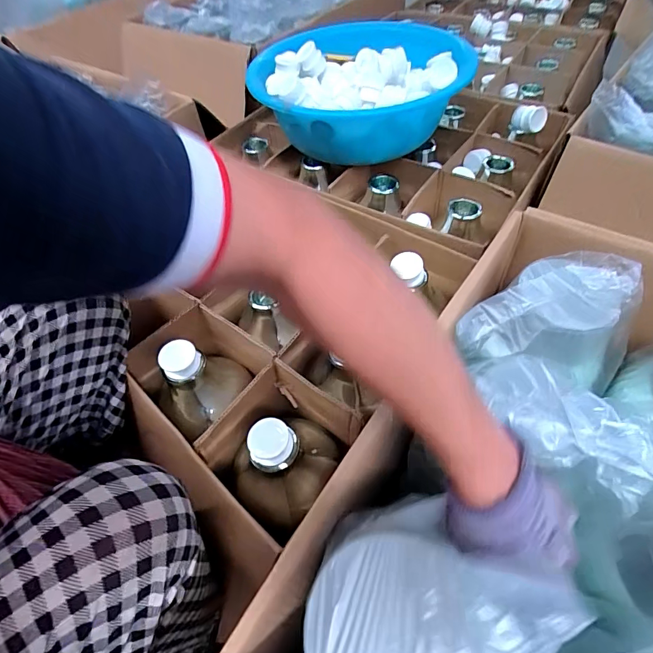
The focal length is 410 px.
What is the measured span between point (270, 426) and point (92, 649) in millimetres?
210

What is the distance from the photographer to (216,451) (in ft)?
1.545

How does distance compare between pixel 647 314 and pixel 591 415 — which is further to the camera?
pixel 647 314

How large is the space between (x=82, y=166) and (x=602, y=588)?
465 millimetres

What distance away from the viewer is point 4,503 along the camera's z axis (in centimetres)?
36.9

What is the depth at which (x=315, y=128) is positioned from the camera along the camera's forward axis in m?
0.646

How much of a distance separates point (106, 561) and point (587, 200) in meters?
0.697

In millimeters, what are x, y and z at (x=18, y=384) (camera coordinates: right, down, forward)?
(-309, 58, 408)

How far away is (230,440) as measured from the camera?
0.487 metres

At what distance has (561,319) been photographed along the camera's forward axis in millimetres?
414

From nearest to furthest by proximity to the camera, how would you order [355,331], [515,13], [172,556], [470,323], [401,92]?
[355,331]
[172,556]
[470,323]
[401,92]
[515,13]

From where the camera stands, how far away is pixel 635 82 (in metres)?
0.678

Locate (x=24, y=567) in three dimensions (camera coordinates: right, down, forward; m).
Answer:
(-0.178, 0.142, 0.240)

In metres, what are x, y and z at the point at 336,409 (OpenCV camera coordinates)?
(0.012, 0.094, 0.460)

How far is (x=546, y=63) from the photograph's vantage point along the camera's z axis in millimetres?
892

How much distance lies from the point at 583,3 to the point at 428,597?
1.364 m

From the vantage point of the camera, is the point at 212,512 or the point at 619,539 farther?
the point at 212,512

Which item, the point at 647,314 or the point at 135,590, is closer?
the point at 135,590

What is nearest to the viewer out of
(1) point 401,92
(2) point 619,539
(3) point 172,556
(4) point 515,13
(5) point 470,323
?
(3) point 172,556

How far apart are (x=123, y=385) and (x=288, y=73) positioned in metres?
0.561

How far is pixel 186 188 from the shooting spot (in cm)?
18.0

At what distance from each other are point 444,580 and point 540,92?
914 millimetres

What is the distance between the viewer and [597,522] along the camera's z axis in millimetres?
336
